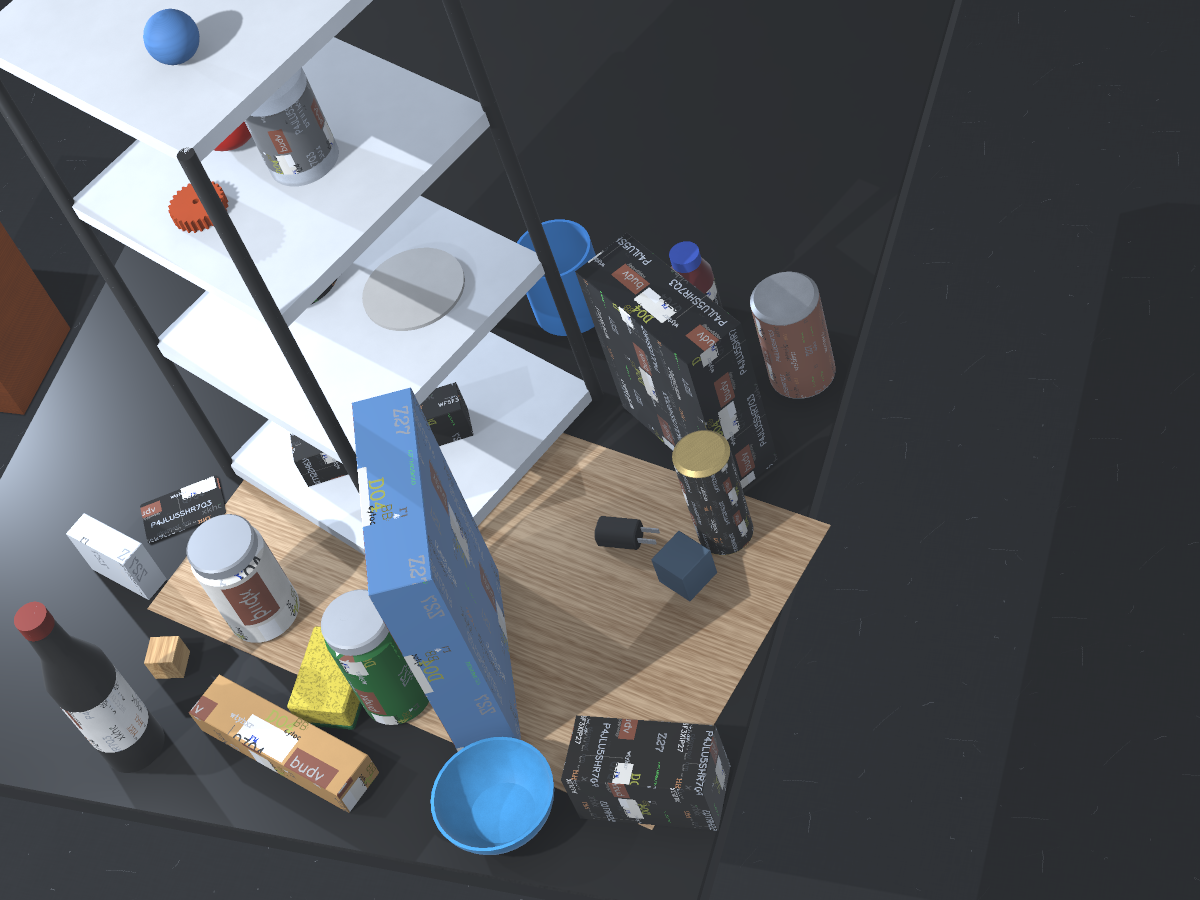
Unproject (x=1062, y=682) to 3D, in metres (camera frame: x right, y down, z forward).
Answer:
(0.616, 0.310, 2.832)

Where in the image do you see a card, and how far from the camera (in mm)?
[182, 509], 2185 mm

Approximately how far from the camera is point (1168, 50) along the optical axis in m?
3.474

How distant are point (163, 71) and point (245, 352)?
404mm

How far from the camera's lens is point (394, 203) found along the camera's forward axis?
1.792 m

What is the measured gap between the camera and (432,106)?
185.4 centimetres

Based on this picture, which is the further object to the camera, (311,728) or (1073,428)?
(1073,428)

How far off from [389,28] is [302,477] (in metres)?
0.682

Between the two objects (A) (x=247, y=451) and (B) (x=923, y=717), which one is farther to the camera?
(B) (x=923, y=717)

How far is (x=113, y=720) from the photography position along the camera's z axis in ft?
6.367

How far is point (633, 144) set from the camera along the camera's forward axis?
92.81 inches

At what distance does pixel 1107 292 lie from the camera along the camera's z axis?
3205mm

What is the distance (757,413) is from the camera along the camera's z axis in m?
1.985

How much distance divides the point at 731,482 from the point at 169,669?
0.577 meters

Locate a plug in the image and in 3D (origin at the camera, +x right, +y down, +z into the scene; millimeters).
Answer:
[622, 533], at (21, 79, 2012)

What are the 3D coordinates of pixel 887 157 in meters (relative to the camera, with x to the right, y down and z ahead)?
(0.305, -0.311, 2.259)

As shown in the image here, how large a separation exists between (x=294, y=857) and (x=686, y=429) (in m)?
1.211

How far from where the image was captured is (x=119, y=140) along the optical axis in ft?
12.920

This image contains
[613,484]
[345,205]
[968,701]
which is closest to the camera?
[345,205]
